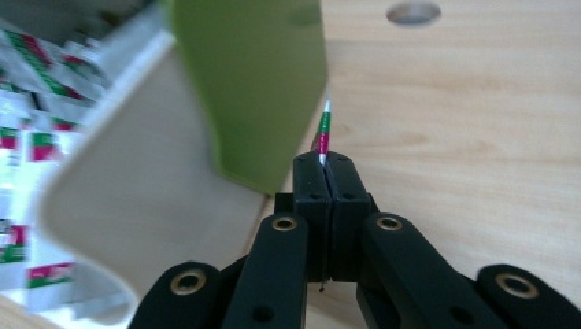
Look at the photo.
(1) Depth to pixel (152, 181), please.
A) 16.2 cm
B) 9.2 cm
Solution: B) 9.2 cm
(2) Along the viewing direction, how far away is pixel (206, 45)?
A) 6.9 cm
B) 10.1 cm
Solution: B) 10.1 cm
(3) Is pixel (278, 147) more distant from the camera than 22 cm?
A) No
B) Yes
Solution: A) No
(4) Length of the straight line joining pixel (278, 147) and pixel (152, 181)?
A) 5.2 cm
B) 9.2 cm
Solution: B) 9.2 cm
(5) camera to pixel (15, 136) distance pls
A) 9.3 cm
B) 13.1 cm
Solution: B) 13.1 cm
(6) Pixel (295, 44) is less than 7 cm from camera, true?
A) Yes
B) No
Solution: B) No
